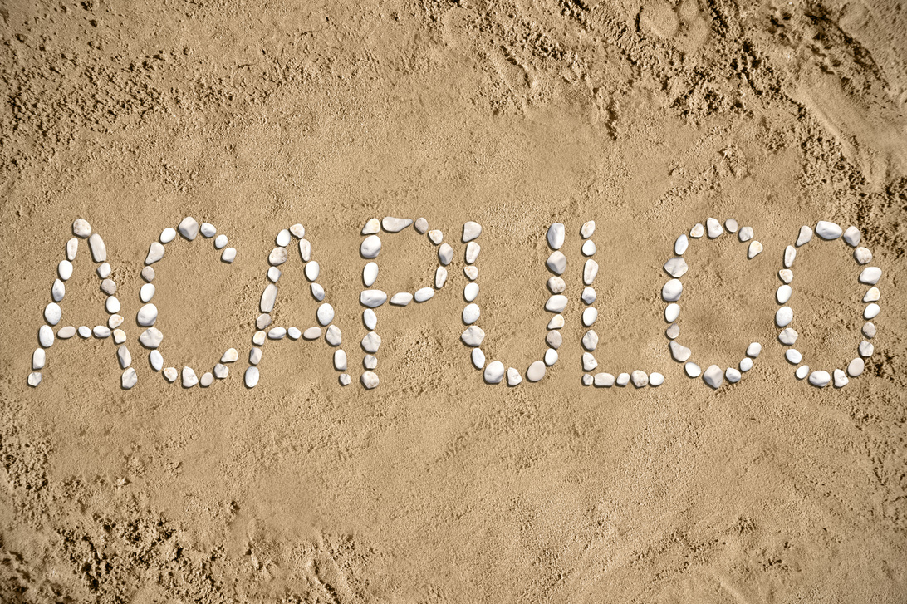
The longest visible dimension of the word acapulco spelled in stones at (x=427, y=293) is 59.4in.
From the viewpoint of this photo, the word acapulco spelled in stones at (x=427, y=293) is 52.1in away.
